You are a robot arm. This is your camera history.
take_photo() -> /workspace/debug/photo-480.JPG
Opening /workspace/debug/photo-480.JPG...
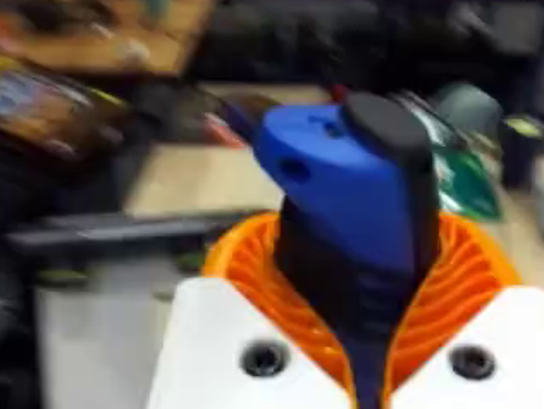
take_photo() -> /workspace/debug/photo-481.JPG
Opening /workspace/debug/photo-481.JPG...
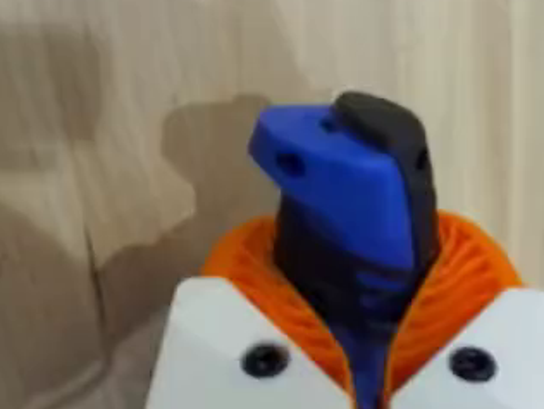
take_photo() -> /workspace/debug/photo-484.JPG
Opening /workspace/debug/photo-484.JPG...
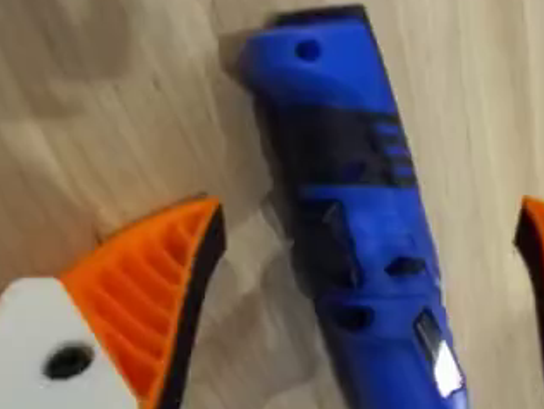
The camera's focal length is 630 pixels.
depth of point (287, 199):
8.9 inches
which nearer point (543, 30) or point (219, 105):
point (219, 105)
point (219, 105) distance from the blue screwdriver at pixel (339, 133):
1.6 inches
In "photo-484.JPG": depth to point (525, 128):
12.5 inches
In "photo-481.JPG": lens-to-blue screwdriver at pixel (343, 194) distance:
5.6 inches
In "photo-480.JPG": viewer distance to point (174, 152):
37.8 inches
